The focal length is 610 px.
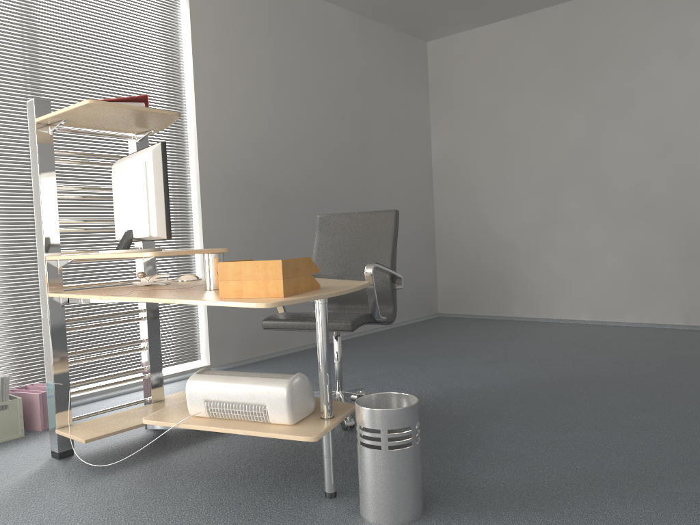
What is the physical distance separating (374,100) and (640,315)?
313 centimetres

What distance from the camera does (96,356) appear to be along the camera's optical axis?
2809 mm

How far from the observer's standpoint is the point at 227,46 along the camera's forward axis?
4.47 metres

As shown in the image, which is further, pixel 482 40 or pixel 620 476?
pixel 482 40

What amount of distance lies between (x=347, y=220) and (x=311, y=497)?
5.31 feet

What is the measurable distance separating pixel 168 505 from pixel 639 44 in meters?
5.20

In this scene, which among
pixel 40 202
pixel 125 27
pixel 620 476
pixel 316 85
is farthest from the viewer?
pixel 316 85

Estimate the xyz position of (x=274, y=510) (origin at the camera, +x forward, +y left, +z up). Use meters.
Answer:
(2.04, 0.25, -0.84)

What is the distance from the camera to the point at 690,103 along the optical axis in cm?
503

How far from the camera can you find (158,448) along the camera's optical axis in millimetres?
2737

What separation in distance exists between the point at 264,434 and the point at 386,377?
6.54 ft

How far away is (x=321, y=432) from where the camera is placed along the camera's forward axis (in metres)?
1.97

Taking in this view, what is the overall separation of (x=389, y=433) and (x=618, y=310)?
4.10 metres

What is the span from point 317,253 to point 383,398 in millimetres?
1412

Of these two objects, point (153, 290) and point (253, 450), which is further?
point (253, 450)

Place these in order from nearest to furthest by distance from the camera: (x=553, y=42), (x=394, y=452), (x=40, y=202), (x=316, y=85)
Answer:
(x=394, y=452), (x=40, y=202), (x=316, y=85), (x=553, y=42)

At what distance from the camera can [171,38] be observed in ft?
13.7

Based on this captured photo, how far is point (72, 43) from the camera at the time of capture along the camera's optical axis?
3.65 meters

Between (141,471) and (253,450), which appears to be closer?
(141,471)

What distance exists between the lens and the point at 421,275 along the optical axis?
645cm

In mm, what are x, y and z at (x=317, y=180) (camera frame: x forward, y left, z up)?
(5211, 279, 708)

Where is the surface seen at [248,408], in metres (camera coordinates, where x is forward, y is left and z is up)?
(2.10, 0.35, -0.51)

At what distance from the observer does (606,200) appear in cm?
550
